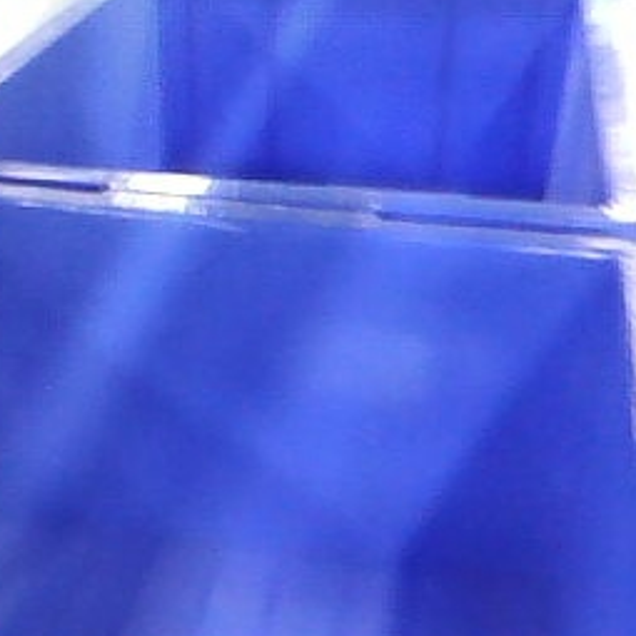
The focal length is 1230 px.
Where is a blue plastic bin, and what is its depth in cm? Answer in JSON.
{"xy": [440, 96], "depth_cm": 95.0}
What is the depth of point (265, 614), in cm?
56.5
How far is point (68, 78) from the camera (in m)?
0.795
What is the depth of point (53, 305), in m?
0.551
